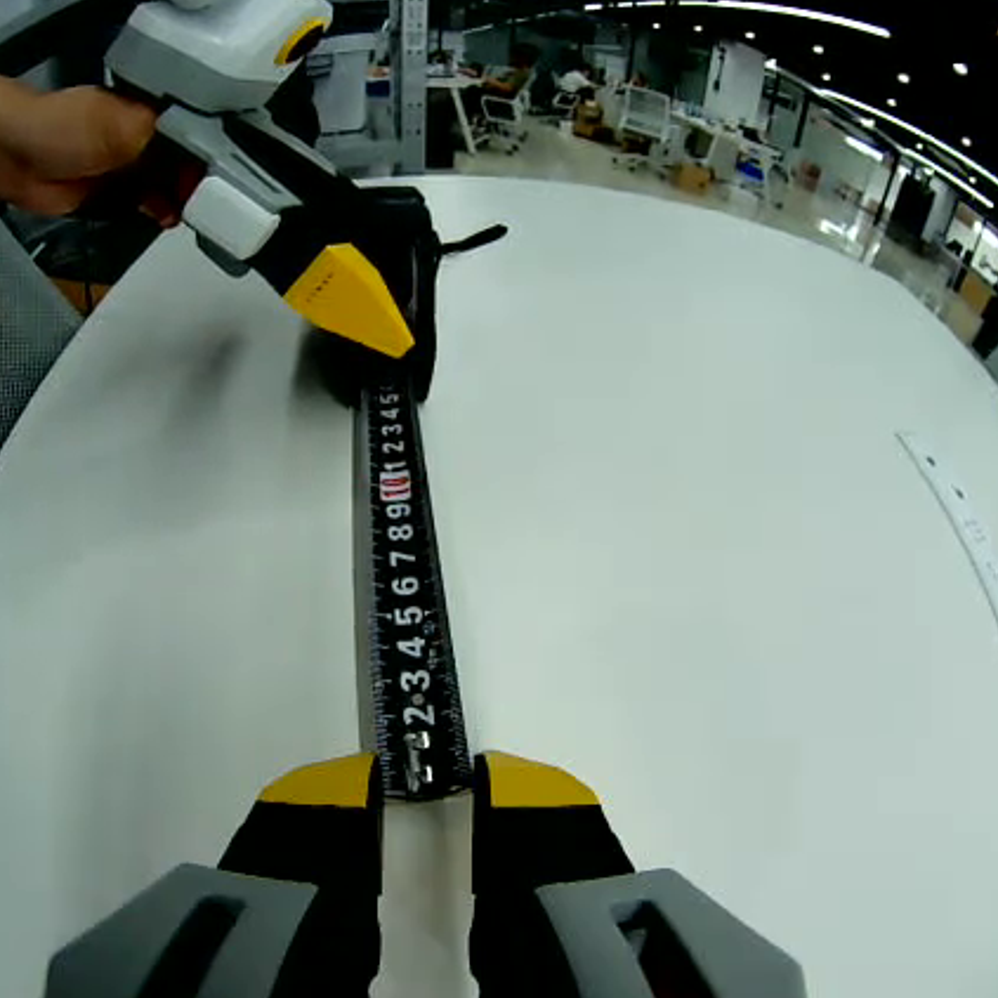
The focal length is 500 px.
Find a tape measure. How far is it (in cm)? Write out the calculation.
Position in the image: (402, 593)
Edge pixels: (358, 598), (442, 585)
Span in pixels = √((442 - 358)² + (598 - 585)²) = 85 px
Physical span ≈ 2.4 cm
Depth = focal length × physical span / span in pixels = 500 × 2.4 / 85 = 14.1 cm
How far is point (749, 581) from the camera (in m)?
0.17
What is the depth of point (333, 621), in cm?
15.5
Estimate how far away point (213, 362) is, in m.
0.24
